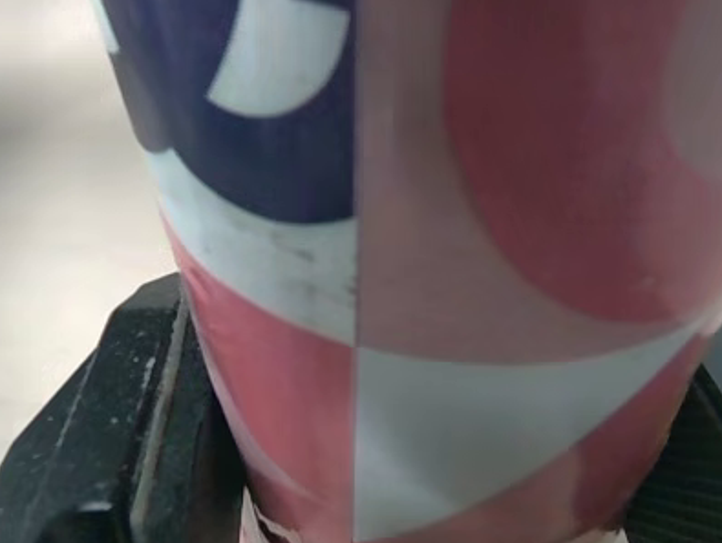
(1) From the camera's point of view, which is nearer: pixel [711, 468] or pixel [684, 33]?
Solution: Pixel [684, 33]
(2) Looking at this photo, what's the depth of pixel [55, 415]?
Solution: Around 6.0 cm
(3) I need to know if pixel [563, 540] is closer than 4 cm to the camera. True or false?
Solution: False
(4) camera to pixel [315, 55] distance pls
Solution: Around 4.5 cm
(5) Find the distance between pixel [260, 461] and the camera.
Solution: Around 6.4 cm
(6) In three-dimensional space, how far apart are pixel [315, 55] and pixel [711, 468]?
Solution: Around 5.0 cm
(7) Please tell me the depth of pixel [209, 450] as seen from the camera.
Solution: Around 6.3 cm
